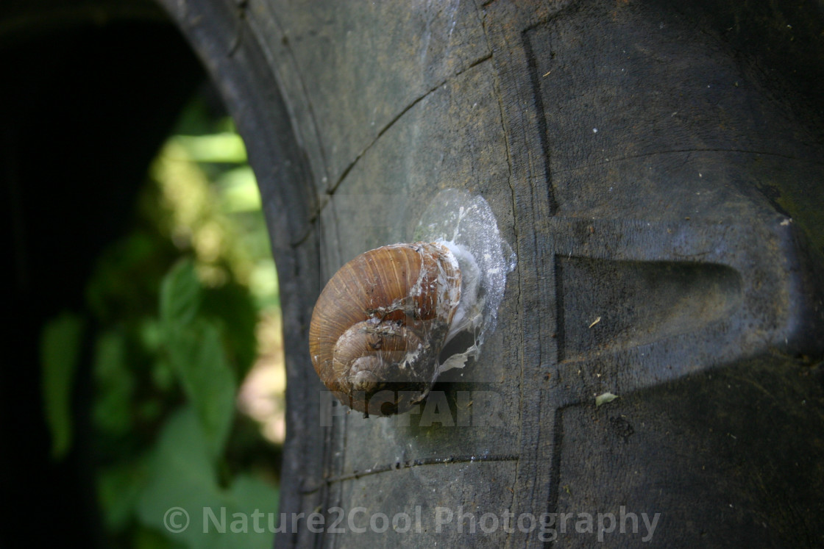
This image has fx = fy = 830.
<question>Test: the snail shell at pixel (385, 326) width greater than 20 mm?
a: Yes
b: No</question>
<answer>a</answer>
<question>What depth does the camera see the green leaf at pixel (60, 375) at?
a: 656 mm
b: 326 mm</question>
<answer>b</answer>
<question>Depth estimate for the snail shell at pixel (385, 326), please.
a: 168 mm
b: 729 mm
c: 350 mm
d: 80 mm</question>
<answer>a</answer>
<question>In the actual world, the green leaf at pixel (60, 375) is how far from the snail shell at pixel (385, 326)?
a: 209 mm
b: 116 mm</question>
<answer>a</answer>
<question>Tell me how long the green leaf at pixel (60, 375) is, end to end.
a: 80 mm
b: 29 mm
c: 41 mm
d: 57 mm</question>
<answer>d</answer>
